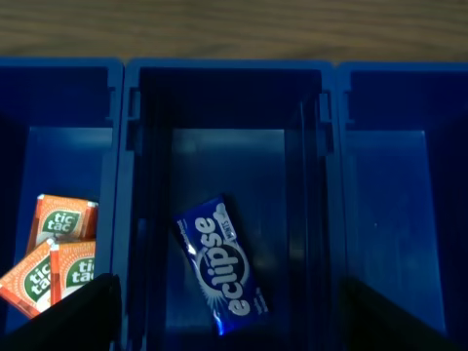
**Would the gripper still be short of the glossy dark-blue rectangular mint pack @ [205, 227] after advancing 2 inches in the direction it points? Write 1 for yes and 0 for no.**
1

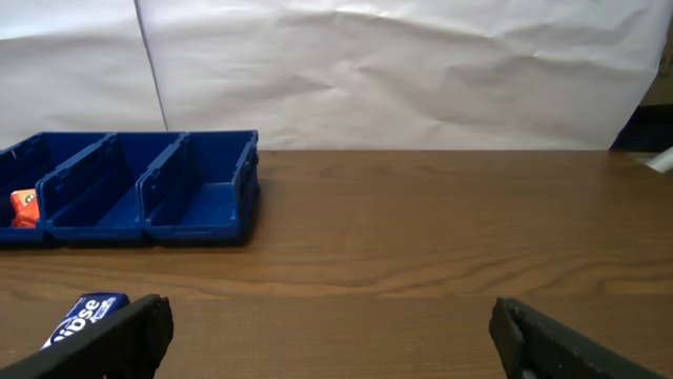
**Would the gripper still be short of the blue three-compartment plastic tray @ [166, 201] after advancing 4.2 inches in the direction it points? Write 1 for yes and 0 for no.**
1

